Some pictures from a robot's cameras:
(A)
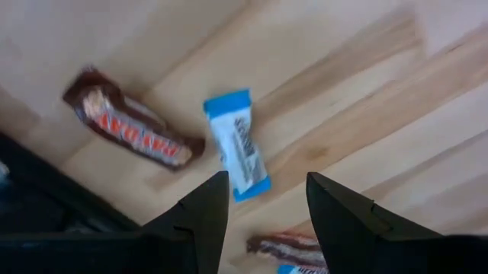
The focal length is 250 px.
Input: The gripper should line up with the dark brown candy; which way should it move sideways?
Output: Left.
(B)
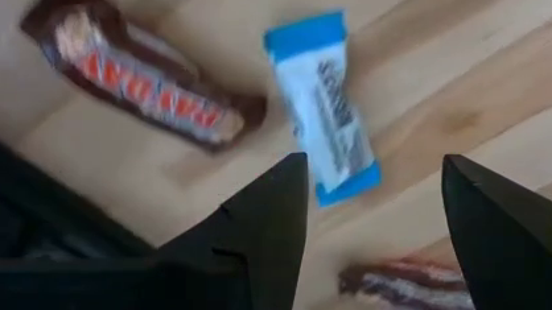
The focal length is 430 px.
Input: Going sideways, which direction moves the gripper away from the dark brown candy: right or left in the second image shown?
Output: Right.
